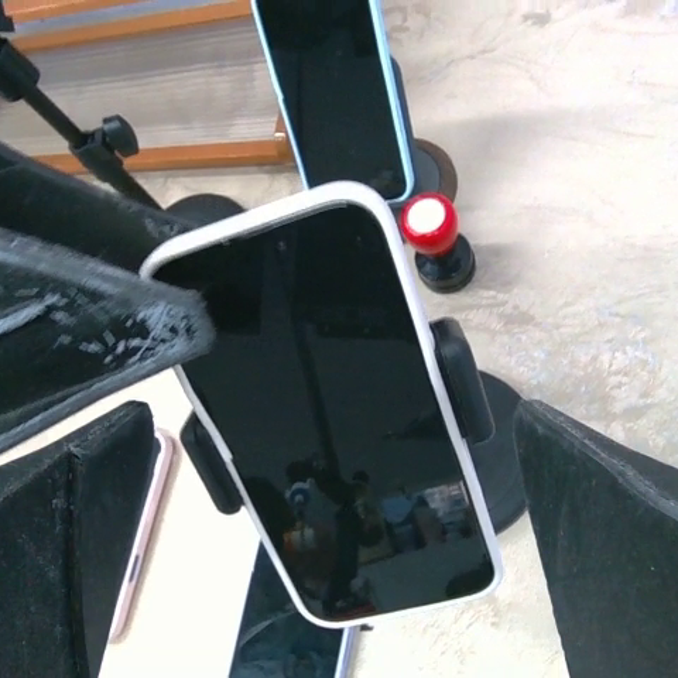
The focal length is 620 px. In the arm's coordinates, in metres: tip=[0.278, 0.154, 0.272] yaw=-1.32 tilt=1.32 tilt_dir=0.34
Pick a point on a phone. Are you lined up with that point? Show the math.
Phone: at (317, 394)
Going straight down, the gripper lands at: (388, 456)
Offset right in the image ≈ -0.016 m
Offset up in the image ≈ 0.015 m
Image right, in the arm's axes = (cos(yaw), sin(yaw)) = (cos(-1.32), sin(-1.32)) = (0.248, -0.969)
Image up, in the arm's axes = (-sin(yaw), cos(yaw)) = (0.969, 0.248)
Move = offset right × image right + offset up × image up = -0.016 × (0.248, -0.969) + 0.015 × (0.969, 0.248) = (0.011, 0.019) m
Goal = tip + move = (0.278, 0.154) + (0.011, 0.019) = (0.289, 0.173) m
Length of the move = √(0.011² + 0.019²) = 0.022 m
Lined up (within 0.02 m)? 0.022 ≥ 0.02, so no
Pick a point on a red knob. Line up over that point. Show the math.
Red knob: at (430, 212)
Going straight down, the gripper lands at: (388, 456)
Offset right in the image ≈ -0.004 m
Offset up in the image ≈ 0.181 m
Image right, in the arm's axes = (cos(yaw), sin(yaw)) = (cos(-1.32), sin(-1.32)) = (0.248, -0.969)
Image up, in the arm's axes = (-sin(yaw), cos(yaw)) = (0.969, 0.248)
Move = offset right × image right + offset up × image up = -0.004 × (0.248, -0.969) + 0.181 × (0.969, 0.248) = (0.174, 0.049) m
Goal = tip + move = (0.278, 0.154) + (0.174, 0.049) = (0.452, 0.203) m
Length of the move = √(0.174² + 0.049²) = 0.181 m
Already lined up (within 0.02 m)? 0.181 ≥ 0.02, so no
